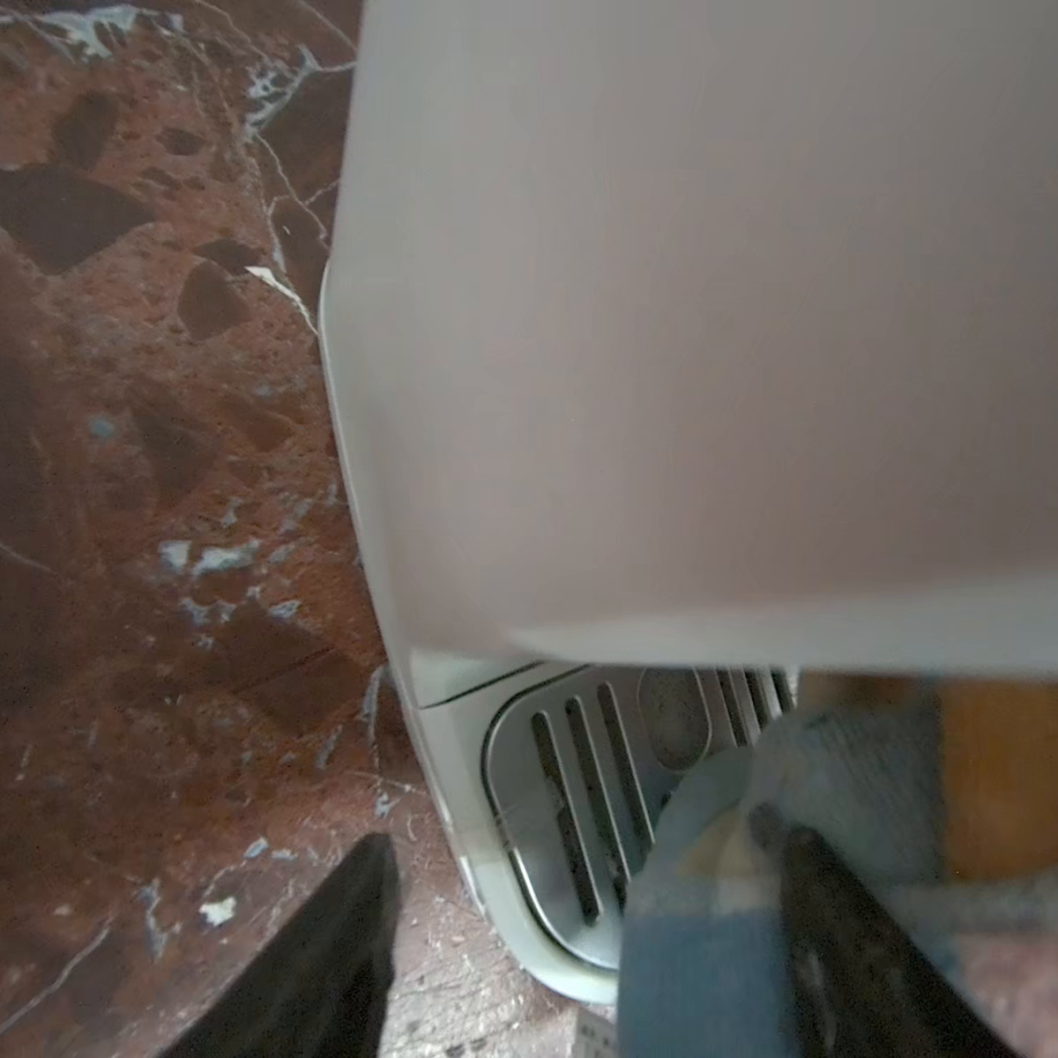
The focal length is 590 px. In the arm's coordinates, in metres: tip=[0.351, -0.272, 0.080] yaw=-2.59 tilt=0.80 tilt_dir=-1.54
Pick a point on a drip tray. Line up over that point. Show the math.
Drip tray: at (584, 821)
Spot straight below the gripper: (488, 793)
Gap right in the image ≈ 0.024 m
Gap up in the image ≈ -0.008 m
Image right, in the arm's axes = (cos(yaw), sin(yaw)) = (cos(-2.59), sin(-2.59)) = (-0.852, -0.524)
Image up, in the arm's axes = (-sin(yaw), cos(yaw)) = (0.524, -0.852)
Move = gap right × image right + gap up × image up = 0.024 × (-0.852, -0.524) + (-0.008) × (0.524, -0.852) = (-0.025, -0.006) m
Target = tip + move = (0.351, -0.272) + (-0.025, -0.006) = (0.326, -0.278) m
Distance to move = √((-0.025)² + (-0.006)²) = 0.026 m
Lined up before the move (within 0.02 m)? 0.026 ≥ 0.02, so no
